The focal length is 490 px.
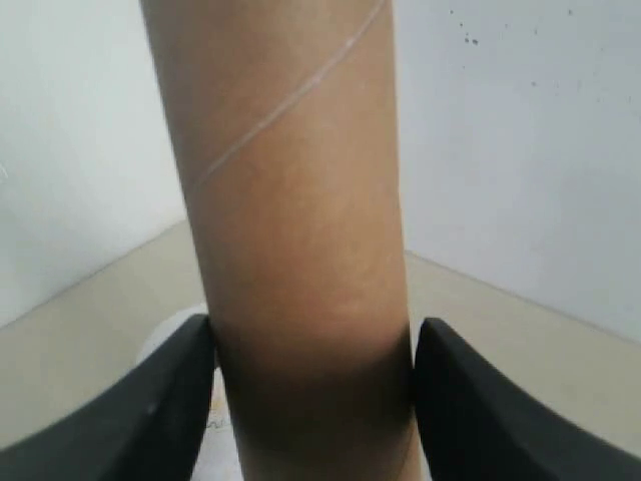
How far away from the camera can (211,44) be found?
0.077 meters

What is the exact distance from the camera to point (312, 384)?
0.097 m

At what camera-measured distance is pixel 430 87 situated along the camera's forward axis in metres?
0.561

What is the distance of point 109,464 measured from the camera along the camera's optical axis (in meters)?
0.060

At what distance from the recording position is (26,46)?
2.141 ft

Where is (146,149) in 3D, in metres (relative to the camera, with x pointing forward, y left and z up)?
(0.831, 0.289, 0.118)

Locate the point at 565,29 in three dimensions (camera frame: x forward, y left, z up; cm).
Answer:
(42.8, -21.2, 16.4)

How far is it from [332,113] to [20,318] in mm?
852

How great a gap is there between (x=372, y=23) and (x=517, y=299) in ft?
1.991

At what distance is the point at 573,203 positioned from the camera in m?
0.510

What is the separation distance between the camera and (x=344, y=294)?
0.301ft

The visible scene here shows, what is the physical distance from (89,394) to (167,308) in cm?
15.8

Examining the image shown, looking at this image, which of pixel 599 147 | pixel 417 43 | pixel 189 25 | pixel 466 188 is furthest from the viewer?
pixel 466 188

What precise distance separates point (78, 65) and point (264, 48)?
0.737 meters

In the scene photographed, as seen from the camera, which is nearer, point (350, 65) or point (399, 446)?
point (350, 65)

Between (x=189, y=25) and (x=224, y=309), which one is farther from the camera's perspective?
(x=224, y=309)

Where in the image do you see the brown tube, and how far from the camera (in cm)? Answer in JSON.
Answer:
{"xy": [300, 200], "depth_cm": 8.4}

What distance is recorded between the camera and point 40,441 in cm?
6.6
